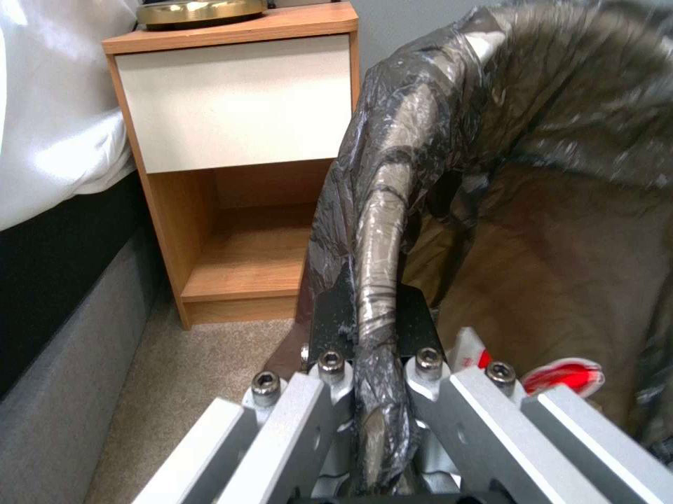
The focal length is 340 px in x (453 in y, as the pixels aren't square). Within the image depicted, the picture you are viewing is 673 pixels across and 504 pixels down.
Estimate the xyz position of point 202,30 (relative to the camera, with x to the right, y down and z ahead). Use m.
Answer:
(-0.205, -0.263, 0.525)

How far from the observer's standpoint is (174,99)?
0.551 metres

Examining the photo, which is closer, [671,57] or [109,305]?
[671,57]

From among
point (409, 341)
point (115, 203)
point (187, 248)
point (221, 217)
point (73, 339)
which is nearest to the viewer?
point (409, 341)

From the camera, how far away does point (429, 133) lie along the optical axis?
0.406 feet

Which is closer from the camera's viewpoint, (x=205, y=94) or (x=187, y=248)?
(x=205, y=94)

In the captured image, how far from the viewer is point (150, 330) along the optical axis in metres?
0.732

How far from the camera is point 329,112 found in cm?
56.0

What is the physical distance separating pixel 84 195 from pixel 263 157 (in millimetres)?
272

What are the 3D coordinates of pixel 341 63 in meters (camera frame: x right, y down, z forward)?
(0.010, -0.226, 0.530)

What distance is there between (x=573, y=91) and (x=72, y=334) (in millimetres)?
611

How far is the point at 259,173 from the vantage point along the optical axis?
91.4cm

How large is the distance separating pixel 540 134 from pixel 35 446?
1.869 feet

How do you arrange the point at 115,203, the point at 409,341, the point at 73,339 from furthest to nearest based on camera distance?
the point at 115,203, the point at 73,339, the point at 409,341

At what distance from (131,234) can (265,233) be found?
0.294 metres

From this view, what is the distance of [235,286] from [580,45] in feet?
2.216

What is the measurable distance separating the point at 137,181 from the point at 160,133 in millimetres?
127

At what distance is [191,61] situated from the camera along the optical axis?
1.737ft

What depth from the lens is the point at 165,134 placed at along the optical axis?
0.572m

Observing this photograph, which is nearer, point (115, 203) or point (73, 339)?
point (73, 339)

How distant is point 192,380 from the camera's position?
2.135ft

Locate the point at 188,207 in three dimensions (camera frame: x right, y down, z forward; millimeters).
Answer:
(-321, -80, 747)
